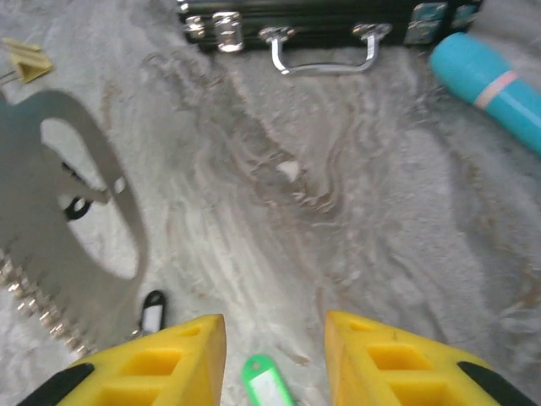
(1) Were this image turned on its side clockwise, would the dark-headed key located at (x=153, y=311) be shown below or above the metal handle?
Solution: above
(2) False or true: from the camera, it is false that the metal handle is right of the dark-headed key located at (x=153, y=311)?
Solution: false
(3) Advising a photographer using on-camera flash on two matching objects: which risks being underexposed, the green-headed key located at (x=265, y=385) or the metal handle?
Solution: the metal handle
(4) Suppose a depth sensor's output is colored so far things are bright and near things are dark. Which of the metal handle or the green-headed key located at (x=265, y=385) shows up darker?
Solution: the green-headed key
